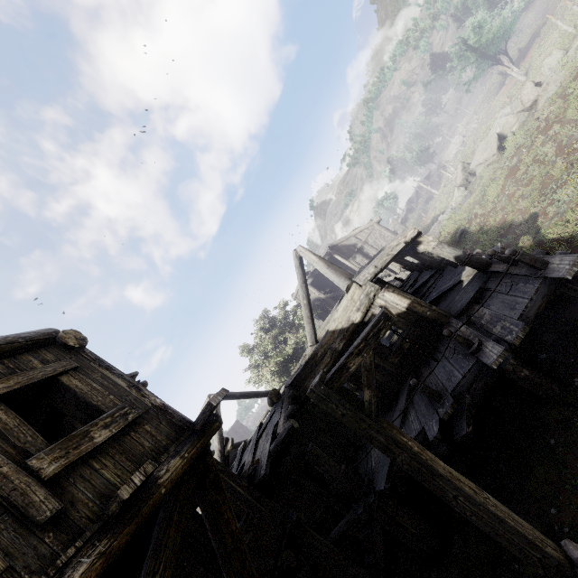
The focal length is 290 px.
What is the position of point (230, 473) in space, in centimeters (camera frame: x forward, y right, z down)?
(707, -143, 452)

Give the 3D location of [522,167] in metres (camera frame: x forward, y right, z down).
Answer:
(14.34, 11.59, -6.03)

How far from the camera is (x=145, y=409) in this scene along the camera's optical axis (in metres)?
4.37

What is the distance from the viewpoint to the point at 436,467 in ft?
11.6

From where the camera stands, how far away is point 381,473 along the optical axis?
24.0 ft

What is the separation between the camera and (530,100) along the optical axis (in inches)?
817

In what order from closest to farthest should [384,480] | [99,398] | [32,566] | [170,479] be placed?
[32,566]
[170,479]
[99,398]
[384,480]

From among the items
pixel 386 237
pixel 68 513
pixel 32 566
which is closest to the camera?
pixel 32 566

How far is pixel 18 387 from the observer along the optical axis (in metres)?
3.55

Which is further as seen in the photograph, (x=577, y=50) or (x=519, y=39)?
(x=519, y=39)

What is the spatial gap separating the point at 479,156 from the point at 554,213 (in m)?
18.1

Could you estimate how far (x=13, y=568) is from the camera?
2311 mm

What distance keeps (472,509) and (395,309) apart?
20.4 ft

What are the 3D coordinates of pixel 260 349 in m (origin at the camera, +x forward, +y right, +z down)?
(31.30, -3.08, 6.50)

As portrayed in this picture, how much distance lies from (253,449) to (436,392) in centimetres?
589

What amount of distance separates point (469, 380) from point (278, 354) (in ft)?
71.4

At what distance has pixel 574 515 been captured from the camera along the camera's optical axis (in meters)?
4.84

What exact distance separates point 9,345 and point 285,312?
24.9 m

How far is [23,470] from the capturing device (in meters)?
2.85

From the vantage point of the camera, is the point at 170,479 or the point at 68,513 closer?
the point at 68,513

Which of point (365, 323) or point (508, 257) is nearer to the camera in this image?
point (508, 257)

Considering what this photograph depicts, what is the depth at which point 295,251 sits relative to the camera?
14.0 metres

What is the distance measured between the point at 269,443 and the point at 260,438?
1.47m
